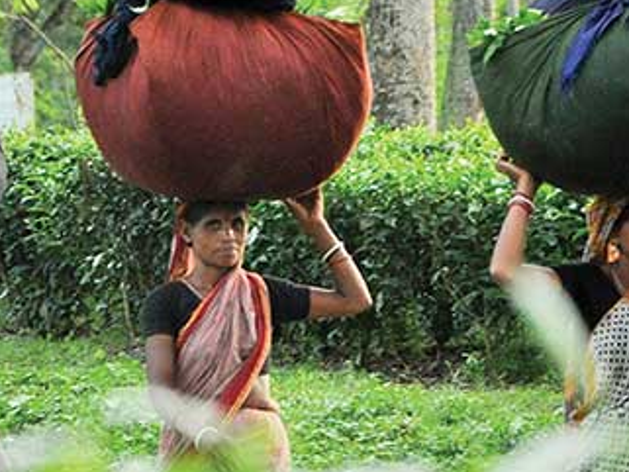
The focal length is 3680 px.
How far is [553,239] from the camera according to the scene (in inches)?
707

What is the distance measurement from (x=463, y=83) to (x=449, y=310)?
13983mm

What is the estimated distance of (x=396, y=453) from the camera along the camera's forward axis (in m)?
15.0

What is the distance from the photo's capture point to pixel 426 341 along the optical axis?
19.7 meters

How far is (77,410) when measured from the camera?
17.0 m

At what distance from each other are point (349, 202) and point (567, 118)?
39.0ft

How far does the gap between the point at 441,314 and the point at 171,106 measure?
36.3 ft

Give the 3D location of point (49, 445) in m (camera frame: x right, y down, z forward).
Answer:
(-0.17, 0.13, 2.34)

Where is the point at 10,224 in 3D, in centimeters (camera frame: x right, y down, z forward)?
(-201, -8, 2435)

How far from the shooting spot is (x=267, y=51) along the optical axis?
28.7ft

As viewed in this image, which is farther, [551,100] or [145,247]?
[145,247]

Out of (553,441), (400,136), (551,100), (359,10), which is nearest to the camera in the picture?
(553,441)

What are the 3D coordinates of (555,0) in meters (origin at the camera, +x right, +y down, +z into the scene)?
(0.58, -0.56, 8.80)

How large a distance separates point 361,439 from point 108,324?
309 inches

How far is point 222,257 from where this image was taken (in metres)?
9.11

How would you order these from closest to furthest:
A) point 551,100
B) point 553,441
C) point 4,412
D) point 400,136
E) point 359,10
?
1. point 553,441
2. point 551,100
3. point 4,412
4. point 400,136
5. point 359,10

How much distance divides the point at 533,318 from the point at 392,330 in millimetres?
16809

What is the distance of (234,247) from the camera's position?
9.15 meters

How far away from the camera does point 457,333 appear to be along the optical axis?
19.5 m

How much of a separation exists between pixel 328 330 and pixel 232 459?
1776 cm

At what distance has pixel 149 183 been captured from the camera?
900 cm

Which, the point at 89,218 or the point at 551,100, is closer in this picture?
the point at 551,100

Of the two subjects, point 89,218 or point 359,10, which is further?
point 359,10
